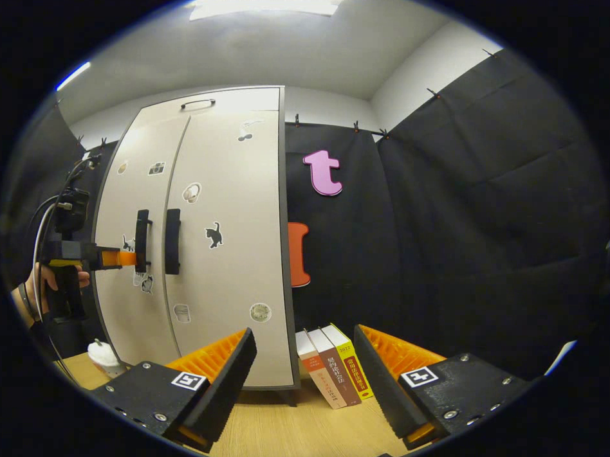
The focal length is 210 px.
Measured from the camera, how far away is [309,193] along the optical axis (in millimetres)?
943

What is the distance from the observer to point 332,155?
1011mm

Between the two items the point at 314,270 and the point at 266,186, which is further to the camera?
the point at 314,270

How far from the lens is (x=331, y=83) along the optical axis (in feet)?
5.093

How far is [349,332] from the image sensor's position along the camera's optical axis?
2.616 feet

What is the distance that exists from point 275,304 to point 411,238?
71.0 centimetres

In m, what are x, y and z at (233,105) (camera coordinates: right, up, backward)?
(-0.217, 0.431, -0.493)

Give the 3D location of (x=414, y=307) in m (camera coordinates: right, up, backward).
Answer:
(0.482, -0.391, -0.749)

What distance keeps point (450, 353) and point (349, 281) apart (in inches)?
23.65

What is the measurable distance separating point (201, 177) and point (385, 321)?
945mm

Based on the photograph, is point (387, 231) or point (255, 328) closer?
point (255, 328)

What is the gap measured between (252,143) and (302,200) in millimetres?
508

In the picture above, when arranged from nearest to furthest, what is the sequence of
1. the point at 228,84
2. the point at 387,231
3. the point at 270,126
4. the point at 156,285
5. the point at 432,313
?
the point at 156,285 < the point at 270,126 < the point at 432,313 < the point at 387,231 < the point at 228,84

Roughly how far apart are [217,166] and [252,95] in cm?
35.2

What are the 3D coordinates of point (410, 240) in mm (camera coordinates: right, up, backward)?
(473, -57, -830)

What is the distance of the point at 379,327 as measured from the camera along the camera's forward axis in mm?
792

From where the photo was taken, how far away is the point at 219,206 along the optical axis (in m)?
0.394

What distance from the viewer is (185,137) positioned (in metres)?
0.424

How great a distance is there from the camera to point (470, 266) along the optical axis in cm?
53.9

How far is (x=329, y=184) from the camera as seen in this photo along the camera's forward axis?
960 mm

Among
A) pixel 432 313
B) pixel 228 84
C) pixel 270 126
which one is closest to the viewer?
pixel 270 126

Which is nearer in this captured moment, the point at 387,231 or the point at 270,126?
the point at 270,126

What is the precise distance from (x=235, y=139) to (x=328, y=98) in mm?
1702
